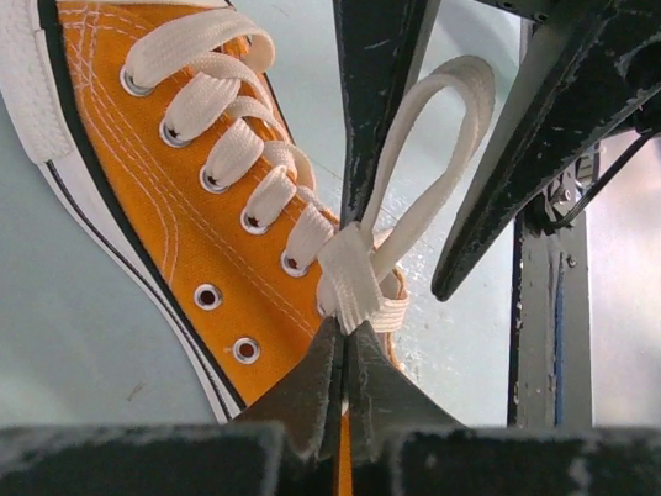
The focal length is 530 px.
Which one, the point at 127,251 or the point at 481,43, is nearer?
the point at 127,251

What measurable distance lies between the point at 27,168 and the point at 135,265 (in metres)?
0.044

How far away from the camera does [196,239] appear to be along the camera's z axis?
156 mm

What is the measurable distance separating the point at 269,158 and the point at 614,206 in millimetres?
532

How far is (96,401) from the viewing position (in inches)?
6.55

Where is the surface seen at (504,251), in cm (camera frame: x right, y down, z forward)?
(12.6, 0.2, 37.8)

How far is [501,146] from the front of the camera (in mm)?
111

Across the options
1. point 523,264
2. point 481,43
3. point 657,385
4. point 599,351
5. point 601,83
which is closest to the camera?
point 601,83

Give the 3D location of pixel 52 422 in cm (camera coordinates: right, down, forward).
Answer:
(-8.1, 5.1, 15.7)

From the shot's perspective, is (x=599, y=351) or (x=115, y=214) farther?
(x=599, y=351)

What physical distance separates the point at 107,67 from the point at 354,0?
3.29 inches

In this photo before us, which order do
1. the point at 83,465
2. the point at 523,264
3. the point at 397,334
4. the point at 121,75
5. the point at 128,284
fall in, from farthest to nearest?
the point at 523,264, the point at 397,334, the point at 128,284, the point at 121,75, the point at 83,465

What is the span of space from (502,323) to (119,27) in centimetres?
29.1

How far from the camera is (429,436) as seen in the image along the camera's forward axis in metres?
0.033

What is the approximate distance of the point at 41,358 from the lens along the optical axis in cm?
15.9

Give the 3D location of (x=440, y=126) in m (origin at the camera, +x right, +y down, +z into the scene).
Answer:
(0.073, -0.080, 0.349)

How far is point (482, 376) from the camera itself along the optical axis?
1.063 feet

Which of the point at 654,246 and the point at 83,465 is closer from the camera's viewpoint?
the point at 83,465

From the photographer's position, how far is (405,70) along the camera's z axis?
0.103 metres

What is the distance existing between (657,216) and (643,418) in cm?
32.5

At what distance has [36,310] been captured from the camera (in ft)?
0.526

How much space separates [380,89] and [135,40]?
3.18 inches

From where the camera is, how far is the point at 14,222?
0.530 feet
